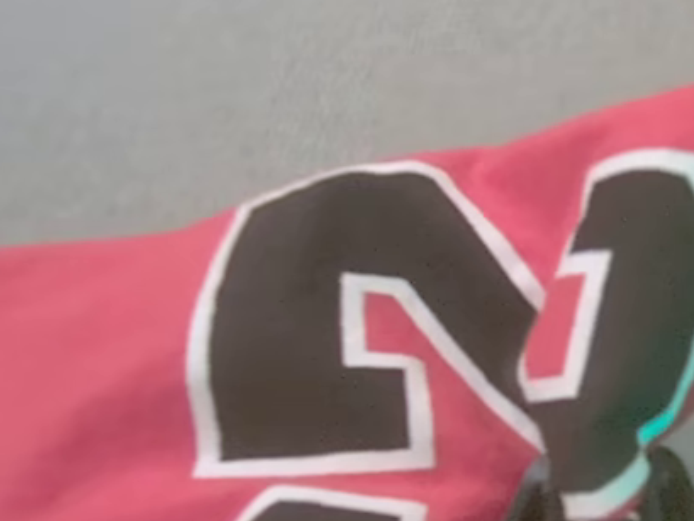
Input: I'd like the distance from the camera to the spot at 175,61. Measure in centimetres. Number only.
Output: 28.1
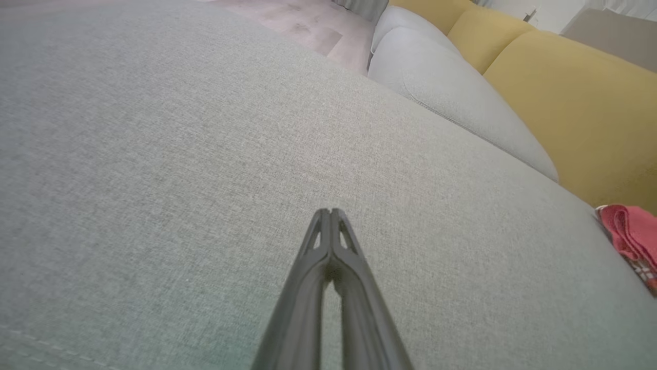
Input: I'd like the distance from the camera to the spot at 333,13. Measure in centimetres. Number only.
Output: 254.8
